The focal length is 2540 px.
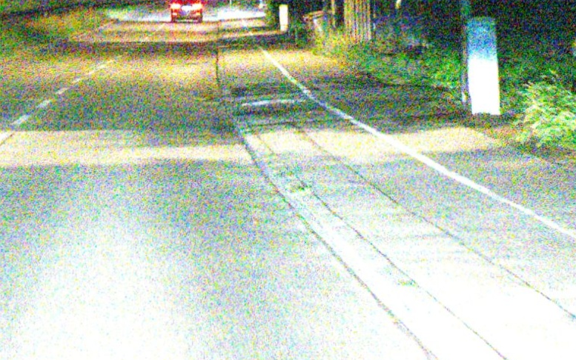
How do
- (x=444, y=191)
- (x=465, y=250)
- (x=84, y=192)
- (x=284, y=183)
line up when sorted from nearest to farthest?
1. (x=465, y=250)
2. (x=444, y=191)
3. (x=84, y=192)
4. (x=284, y=183)

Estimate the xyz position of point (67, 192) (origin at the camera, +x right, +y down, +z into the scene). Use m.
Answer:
(-1.80, 0.10, 20.79)

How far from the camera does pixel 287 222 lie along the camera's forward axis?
1819 centimetres

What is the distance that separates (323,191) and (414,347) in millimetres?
8285

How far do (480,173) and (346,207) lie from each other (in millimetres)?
3162

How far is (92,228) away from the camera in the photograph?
1742 cm

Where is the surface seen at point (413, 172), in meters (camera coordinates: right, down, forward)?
(1.05, -0.06, 21.47)

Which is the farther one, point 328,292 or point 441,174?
point 441,174

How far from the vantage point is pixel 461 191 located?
1935 cm

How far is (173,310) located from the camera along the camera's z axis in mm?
12771

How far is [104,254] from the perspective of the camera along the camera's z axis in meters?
15.7

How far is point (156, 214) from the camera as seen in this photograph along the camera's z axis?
60.5ft

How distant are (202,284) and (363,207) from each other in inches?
159

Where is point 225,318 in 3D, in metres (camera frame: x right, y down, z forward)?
(-0.30, 0.67, 12.45)

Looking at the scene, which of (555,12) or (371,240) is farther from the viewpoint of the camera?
(555,12)

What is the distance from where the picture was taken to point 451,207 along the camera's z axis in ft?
58.0

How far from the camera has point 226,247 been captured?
639 inches

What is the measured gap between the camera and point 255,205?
775 inches

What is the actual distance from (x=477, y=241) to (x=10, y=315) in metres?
3.75

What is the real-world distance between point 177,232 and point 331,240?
1067 mm

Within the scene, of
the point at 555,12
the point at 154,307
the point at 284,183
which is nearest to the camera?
the point at 154,307

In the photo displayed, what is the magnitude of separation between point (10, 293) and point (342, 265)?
251 cm

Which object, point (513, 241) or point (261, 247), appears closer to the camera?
point (513, 241)
